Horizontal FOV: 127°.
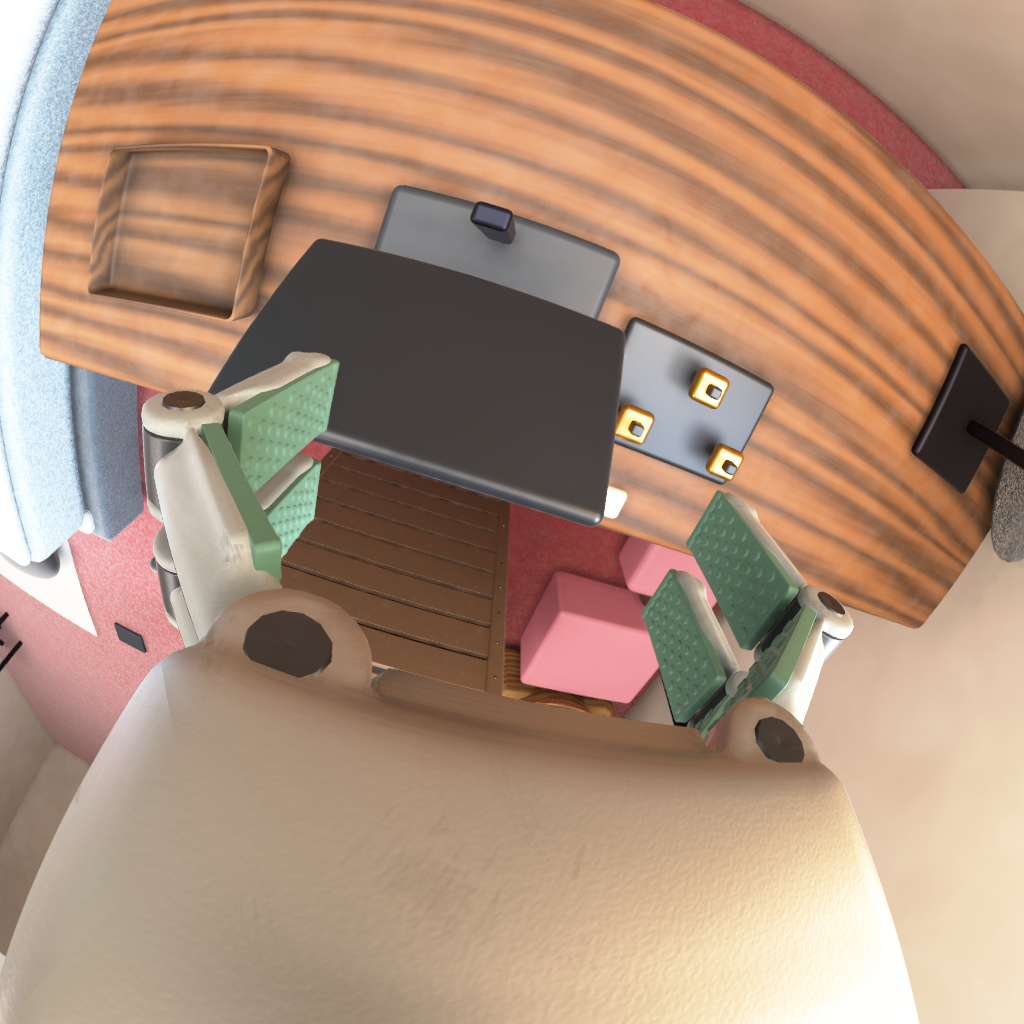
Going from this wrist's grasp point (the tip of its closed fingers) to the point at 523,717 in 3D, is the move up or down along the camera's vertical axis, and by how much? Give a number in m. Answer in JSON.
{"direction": "down", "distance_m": 0.023}

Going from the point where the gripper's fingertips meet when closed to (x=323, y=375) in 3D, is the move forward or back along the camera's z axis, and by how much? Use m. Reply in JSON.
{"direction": "back", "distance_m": 0.027}

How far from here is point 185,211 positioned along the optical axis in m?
0.336

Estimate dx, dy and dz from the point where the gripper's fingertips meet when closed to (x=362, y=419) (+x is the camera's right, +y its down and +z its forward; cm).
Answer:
(-6.5, -3.9, 6.4)

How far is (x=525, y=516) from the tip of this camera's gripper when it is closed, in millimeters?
1383

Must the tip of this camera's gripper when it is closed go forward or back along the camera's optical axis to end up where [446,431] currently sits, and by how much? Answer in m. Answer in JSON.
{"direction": "forward", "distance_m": 0.072}

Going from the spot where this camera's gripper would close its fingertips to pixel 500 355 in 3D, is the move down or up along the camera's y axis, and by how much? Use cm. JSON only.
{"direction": "up", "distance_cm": 7.7}

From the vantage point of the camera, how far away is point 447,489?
1.175 meters

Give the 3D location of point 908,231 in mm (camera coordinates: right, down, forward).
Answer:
(463, -328, 324)

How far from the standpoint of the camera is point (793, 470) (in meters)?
0.486

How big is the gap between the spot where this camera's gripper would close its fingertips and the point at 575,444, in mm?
97

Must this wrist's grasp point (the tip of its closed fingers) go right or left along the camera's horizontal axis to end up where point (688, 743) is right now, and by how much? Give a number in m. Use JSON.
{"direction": "right", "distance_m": 0.021}

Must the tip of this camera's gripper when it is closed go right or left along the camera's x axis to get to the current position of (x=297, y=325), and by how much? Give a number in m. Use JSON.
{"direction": "left", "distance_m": 0.107}

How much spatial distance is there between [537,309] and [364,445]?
12.6 cm

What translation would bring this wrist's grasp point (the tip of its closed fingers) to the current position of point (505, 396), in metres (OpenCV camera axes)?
(-0.003, -0.053, 0.087)

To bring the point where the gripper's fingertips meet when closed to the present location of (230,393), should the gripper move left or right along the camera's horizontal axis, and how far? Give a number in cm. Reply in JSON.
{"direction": "left", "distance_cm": 5.3}

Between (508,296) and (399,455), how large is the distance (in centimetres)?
11.8

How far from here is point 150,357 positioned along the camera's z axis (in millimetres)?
422

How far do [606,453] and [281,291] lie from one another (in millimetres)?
192

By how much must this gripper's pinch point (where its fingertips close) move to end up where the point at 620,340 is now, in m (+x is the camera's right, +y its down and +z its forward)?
(0.064, -0.097, 0.122)
